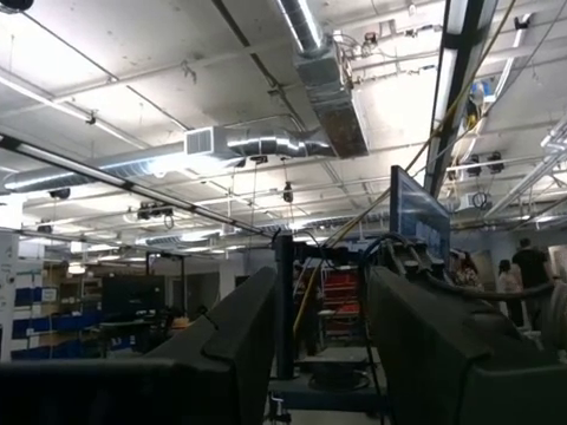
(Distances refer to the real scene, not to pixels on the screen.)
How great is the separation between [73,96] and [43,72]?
31.5 centimetres

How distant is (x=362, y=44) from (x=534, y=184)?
370.6 cm

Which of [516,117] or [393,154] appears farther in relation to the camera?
[393,154]

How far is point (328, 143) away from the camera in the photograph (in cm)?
383.7

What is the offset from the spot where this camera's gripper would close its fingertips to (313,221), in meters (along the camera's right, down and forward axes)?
(0.456, 0.118, 5.801)

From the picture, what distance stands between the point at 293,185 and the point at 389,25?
10.076 feet

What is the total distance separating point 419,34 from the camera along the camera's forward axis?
281.7cm

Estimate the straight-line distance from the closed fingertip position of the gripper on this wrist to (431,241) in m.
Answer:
1.093

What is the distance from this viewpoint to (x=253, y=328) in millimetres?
69

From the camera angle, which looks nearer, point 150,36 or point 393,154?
point 150,36

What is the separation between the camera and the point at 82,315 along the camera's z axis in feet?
18.705

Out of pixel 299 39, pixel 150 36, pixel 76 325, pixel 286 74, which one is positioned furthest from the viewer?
pixel 76 325

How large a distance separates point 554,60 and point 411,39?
1371 millimetres

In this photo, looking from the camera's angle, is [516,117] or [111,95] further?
[516,117]

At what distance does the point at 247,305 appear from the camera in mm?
79

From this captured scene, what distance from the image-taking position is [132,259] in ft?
19.263

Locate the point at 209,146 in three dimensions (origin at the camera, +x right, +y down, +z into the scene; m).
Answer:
(-0.709, -0.631, 3.705)

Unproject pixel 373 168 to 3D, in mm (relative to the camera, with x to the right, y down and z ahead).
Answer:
(1194, -583, 5036)

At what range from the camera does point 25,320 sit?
5.307m

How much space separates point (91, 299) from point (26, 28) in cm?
421.2

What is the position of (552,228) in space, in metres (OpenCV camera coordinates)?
(3.642, 0.217, 5.075)

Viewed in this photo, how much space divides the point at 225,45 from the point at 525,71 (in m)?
2.595

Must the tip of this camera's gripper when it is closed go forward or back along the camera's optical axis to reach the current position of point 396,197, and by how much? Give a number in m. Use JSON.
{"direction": "forward", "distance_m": 0.759}

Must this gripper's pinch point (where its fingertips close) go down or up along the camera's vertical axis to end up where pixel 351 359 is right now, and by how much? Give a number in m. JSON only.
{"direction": "down", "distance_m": 0.402}

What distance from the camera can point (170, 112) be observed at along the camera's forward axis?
12.464ft

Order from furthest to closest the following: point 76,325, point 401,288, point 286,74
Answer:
1. point 76,325
2. point 286,74
3. point 401,288

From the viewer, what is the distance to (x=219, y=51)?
3044 mm
